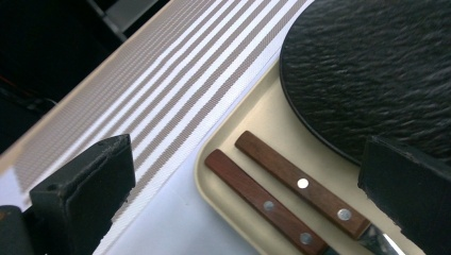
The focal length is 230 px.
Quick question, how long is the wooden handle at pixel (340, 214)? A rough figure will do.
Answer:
End to end, the wooden handle at pixel (340, 214) spans about 9 cm.
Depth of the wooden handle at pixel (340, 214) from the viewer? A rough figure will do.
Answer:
The camera depth at the wooden handle at pixel (340, 214) is 12 cm.
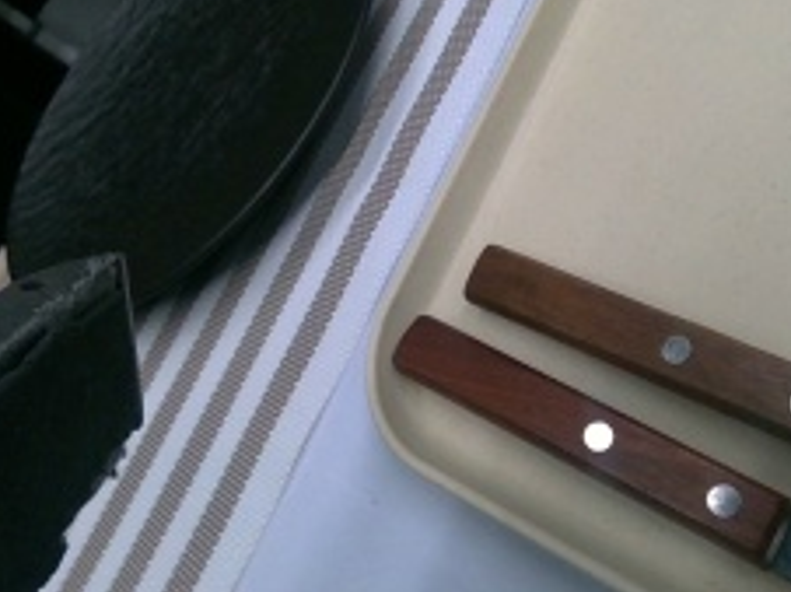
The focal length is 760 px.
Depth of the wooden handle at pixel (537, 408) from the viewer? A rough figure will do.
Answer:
The camera depth at the wooden handle at pixel (537, 408) is 17 cm.
